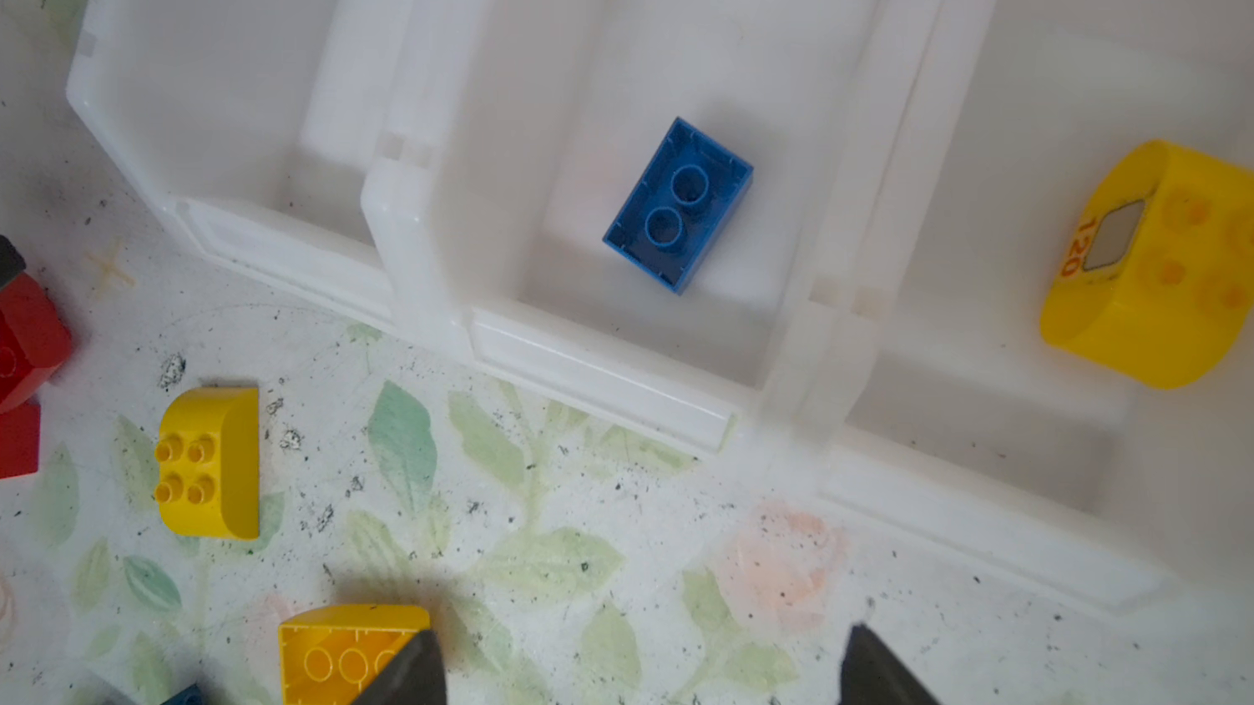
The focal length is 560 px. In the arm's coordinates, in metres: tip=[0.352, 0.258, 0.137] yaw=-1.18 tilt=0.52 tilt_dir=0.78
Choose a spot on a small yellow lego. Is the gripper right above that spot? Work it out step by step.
Small yellow lego: at (1183, 221)
Going straight down, the gripper lands at: (705, 479)
Offset right in the image: about 0.133 m
Offset up in the image: about 0.079 m
Image right, in the arm's axes = (cos(yaw), sin(yaw)) = (cos(-1.18), sin(-1.18)) = (0.381, -0.925)
Image up, in the arm's axes = (-sin(yaw), cos(yaw)) = (0.925, 0.381)
Move = offset right * image right + offset up * image up = 0.133 * (0.381, -0.925) + 0.079 * (0.925, 0.381) = (0.124, -0.093) m
Goal = tip + move = (0.352, 0.258) + (0.124, -0.093) = (0.476, 0.165) m
Length of the move = sqrt(0.124^2 + (-0.093)^2) = 0.155 m
Lined up (within 0.02 m)? 0.155 >= 0.02, so no
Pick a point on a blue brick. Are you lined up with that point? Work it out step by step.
Blue brick: at (687, 193)
Going straight down, the gripper lands at: (705, 479)
Offset right in the image: about -0.005 m
Offset up in the image: about 0.099 m
Image right, in the arm's axes = (cos(yaw), sin(yaw)) = (cos(-1.18), sin(-1.18)) = (0.381, -0.925)
Image up, in the arm's axes = (-sin(yaw), cos(yaw)) = (0.925, 0.381)
Move = offset right * image right + offset up * image up = -0.005 * (0.381, -0.925) + 0.099 * (0.925, 0.381) = (0.090, 0.042) m
Goal = tip + move = (0.352, 0.258) + (0.090, 0.042) = (0.442, 0.300) m
Length of the move = sqrt(0.090^2 + 0.042^2) = 0.099 m
Lined up (within 0.02 m)? 0.099 >= 0.02, so no
